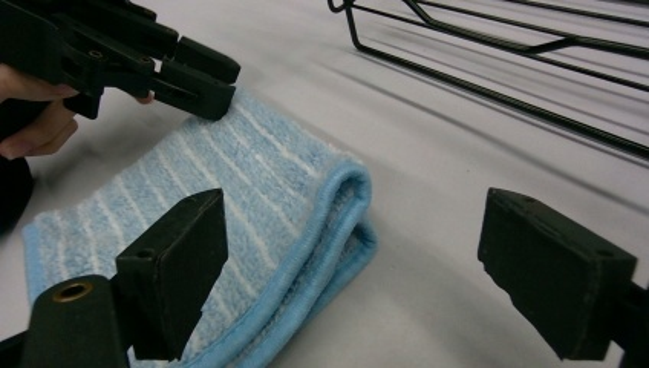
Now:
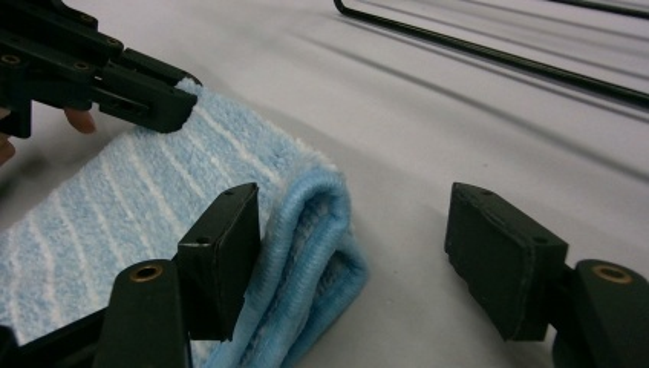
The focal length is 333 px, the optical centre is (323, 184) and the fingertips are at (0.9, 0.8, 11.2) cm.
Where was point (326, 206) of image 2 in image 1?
[352, 190]
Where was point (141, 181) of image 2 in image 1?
[198, 170]
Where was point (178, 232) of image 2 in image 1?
[233, 208]
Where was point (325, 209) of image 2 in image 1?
[351, 192]
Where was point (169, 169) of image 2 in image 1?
[219, 161]
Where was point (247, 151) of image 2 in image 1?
[288, 151]
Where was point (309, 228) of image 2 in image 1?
[340, 205]
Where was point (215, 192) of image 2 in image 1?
[259, 181]
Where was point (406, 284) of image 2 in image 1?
[405, 255]
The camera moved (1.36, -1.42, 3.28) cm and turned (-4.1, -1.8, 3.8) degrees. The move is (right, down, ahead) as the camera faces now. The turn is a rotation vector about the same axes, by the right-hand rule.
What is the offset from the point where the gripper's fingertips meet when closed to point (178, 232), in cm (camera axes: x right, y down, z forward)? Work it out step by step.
In image 1: (233, 208)
Lens distortion: small
Corrected for the turn = (233, 208) rotated by (4.1, 1.8, -3.8) degrees = (245, 190)
Parallax in x = 245 - 178 = 67 px
Pixels from centre = 245 - 323 = -78 px
Depth = (focal length * move right - pixels from centre * move ahead) / parallax = (333 * 1.36 - (-78) * 3.28) / 67 = (452.88 - (-255.84)) / 67 = 708.72 / 67 = 10.6 cm
Right of the camera = (x - centre x) * depth / focal length = (178 - 323) * 10.6 / 333 = -4.6 cm
Down from the camera = (y - centre y) * depth / focal length = (232 - 184) * 10.6 / 333 = 1.5 cm
Offset = (right, down, depth) - fingertips = (-4.6, 1.5, 10.6) - (0.9, 0.8, 11.2) = (-5.5, 0.7, -0.6) cm
Between the fingers? no
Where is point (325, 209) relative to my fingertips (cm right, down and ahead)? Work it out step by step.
In image 1: (351, 192)
Lens distortion: small
Corrected for the turn = (351, 192) rotated by (4.1, 1.8, -3.8) degrees = (361, 166)
Parallax in y = 166 - 209 = -43 px
Pixels from centre = 166 - 184 = -18 px
Depth = (focal length * move down - pixels from centre * move ahead) / parallax = (333 * (-1.42) - (-18) * 3.28) / (-43) = (-472.86 - (-59.04)) / (-43) = -413.82 / (-43) = 9.6 cm
Right of the camera = (x - centre x) * depth / focal length = (325 - 323) * 9.6 / 333 = 0.1 cm
Down from the camera = (y - centre y) * depth / focal length = (209 - 184) * 9.6 / 333 = 0.7 cm
Offset = (right, down, depth) - fingertips = (0.1, 0.7, 9.6) - (0.9, 0.8, 11.2) = (-0.8, -0.1, -1.6) cm
Between the fingers? yes
